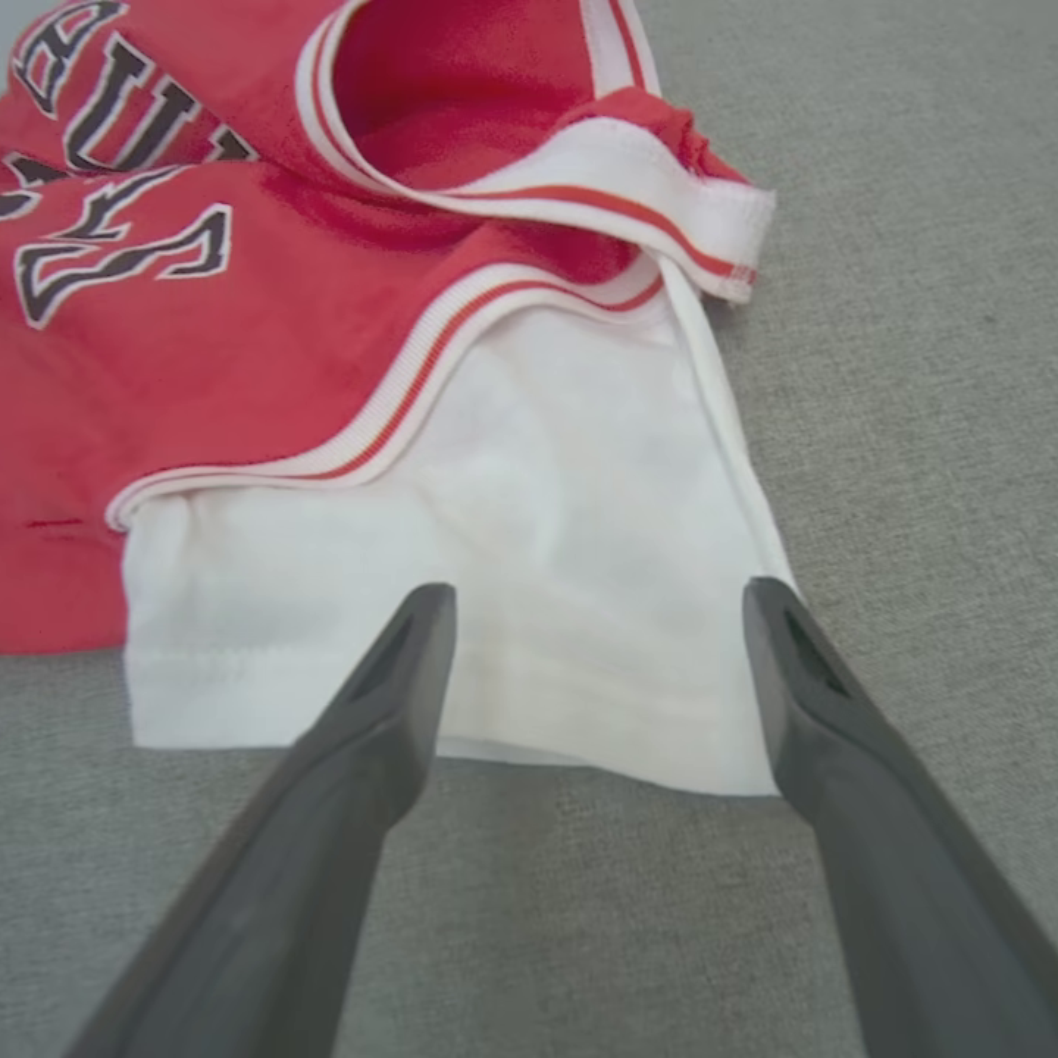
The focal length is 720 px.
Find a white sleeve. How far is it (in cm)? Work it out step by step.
Pixel: (509, 517)
Edges: (169, 495), (779, 537)
Size in the image = √((779 - 169)² + (537 - 495)²) = 611 px
True size ≈ 11.6 cm
Depth = focal length × true size / size in the image = 720 × 11.6 / 611 = 13.7 cm
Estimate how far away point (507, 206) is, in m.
0.160
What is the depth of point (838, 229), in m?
0.194
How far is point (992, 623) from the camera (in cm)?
15.0
